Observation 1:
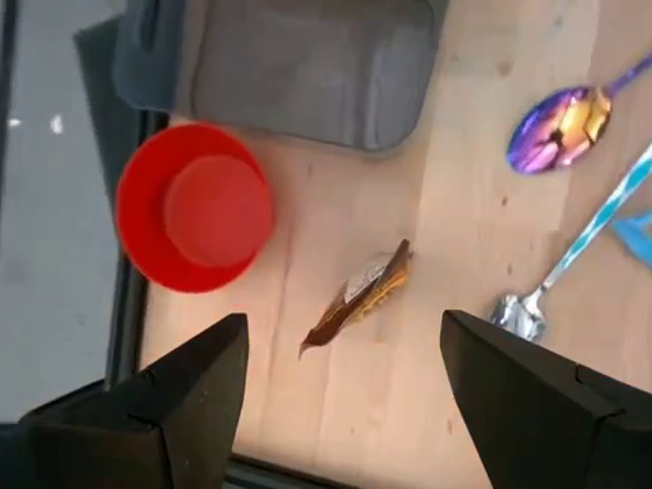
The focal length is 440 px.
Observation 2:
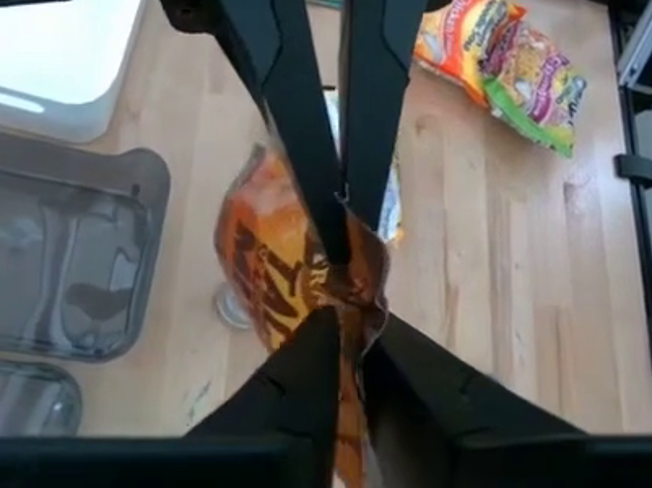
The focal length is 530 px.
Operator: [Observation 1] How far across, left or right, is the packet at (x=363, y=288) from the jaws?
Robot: Right 3.3 cm
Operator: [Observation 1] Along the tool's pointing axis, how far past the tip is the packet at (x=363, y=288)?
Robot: Around 18.9 cm
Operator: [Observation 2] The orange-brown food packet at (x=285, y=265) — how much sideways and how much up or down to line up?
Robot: Left 1.3 cm; up 0.4 cm
